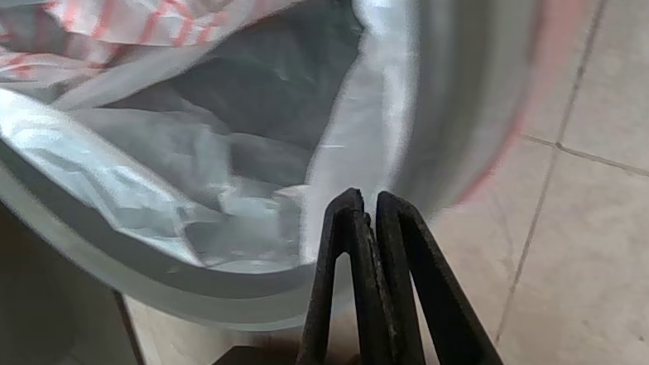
Question: What's the depth of point (x=618, y=101) in this frame?
Answer: Approx. 349 millimeters.

Question: is point (x=162, y=245) nearer to camera compared to point (x=2, y=285)
Answer: Yes.

Question: Tell me the distance from the viewpoint to point (x=65, y=322).
Answer: Approx. 1014 millimeters.

Question: farther from camera: point (x=632, y=165) or point (x=163, y=108)?
Answer: Point (x=632, y=165).

Question: how far point (x=162, y=245) from point (x=225, y=118)
Answer: Approx. 86 millimeters.

Question: Guess how far point (x=225, y=118) is from the lens.
Answer: Approx. 300 millimeters.

